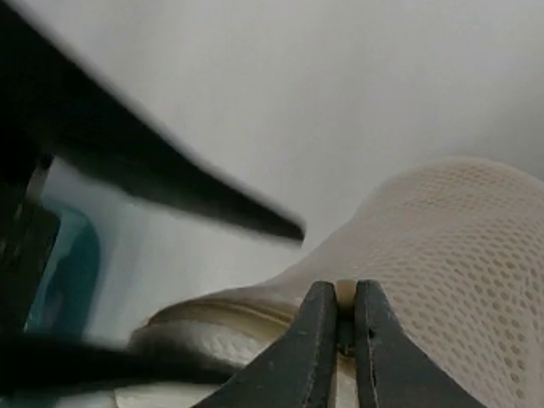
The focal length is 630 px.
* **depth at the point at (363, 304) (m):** 0.123
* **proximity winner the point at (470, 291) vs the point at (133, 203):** point at (470, 291)
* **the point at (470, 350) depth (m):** 0.186
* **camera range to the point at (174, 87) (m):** 0.518
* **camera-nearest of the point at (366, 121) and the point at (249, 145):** point at (366, 121)
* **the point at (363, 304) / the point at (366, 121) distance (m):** 0.281
